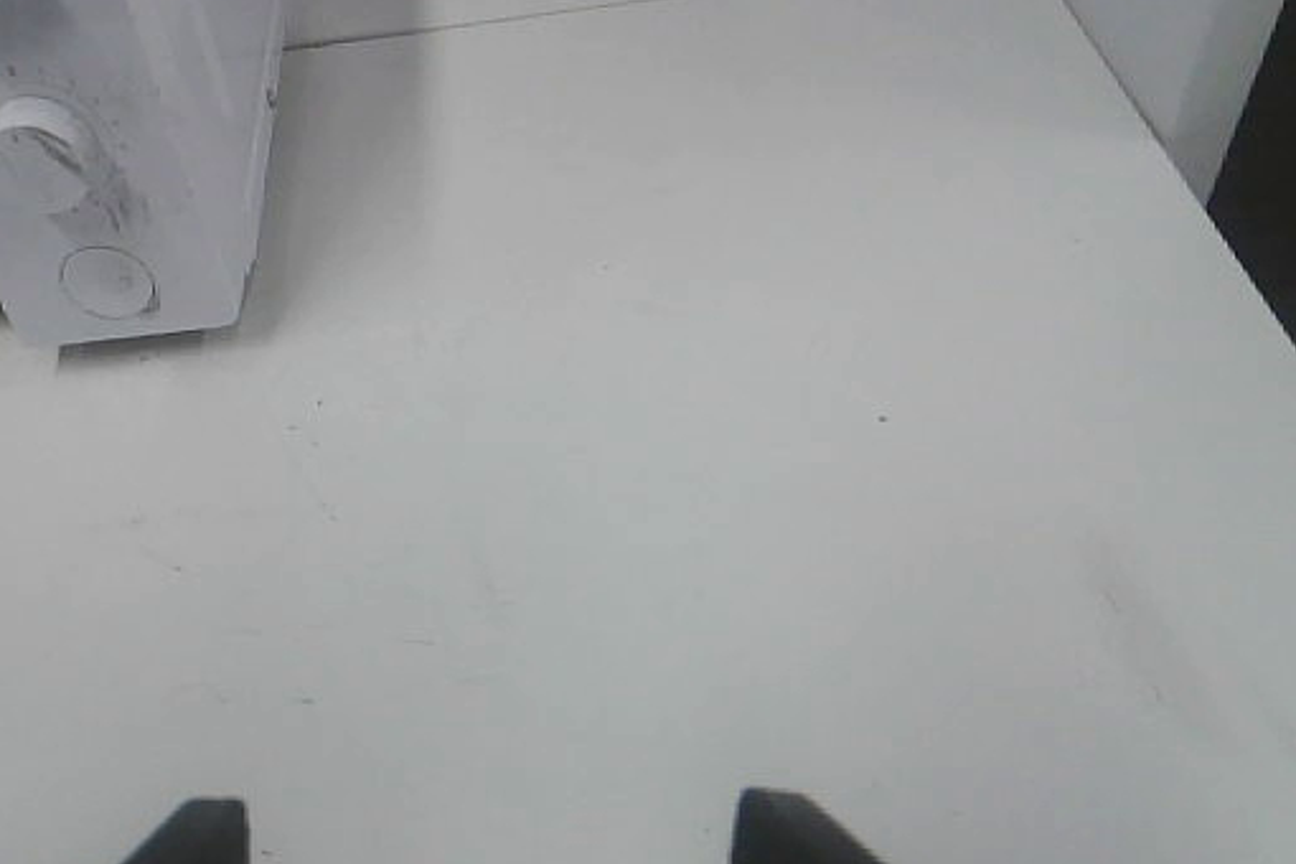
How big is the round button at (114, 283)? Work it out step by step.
True span ≈ 3.6 cm
Edges: (62, 283), (153, 283)
Span in the image = 153 - 62 = 91 px
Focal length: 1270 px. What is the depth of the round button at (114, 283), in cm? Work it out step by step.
Distance from the camera = focal length · true span / span in the image = 1270 · 3.6 / 91 = 50.2 cm
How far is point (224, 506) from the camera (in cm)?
48.6
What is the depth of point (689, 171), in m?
0.587
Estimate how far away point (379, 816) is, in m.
0.396
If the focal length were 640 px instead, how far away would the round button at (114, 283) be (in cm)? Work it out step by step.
Distance from the camera = focal length · true span / span in the image = 640 · 3.6 / 91 = 25.3 cm
